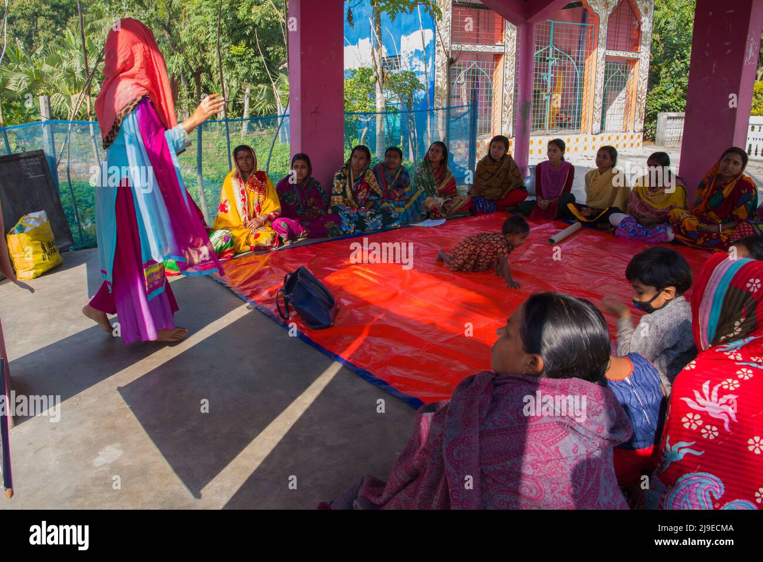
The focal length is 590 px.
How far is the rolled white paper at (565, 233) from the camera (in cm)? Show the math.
Edge pixels: (548, 243), (581, 224)
True span ≈ 41.2 cm
Span in pixels = √((581 − 548)² + (243 − 224)²) = 38 px
Depth = focal length × true span / span in pixels = 590 × 41.2 / 38 = 639.7 cm
